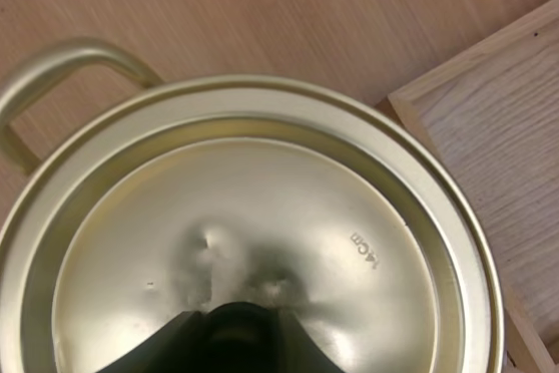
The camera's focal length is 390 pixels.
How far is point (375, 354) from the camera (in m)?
0.138
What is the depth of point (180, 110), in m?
0.125
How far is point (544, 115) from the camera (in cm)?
19.8
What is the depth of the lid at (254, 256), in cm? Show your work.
Real span ≈ 16.4 cm
Opposite edges: (3, 231), (496, 281)
Apparent span = sqrt((496 - 3)^2 + (281 - 231)^2) = 496 px
Depth = focal length * real span / apparent span = 390 * 16.4 / 496 = 12.9 cm
